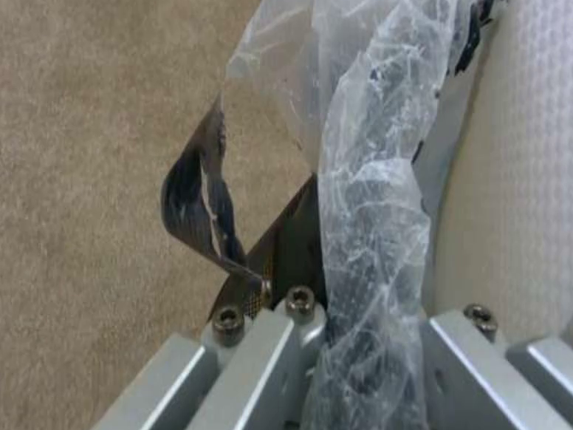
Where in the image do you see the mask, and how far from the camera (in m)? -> mask not found
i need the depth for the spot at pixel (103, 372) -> 0.38 m
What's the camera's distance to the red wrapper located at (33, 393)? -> not in frame
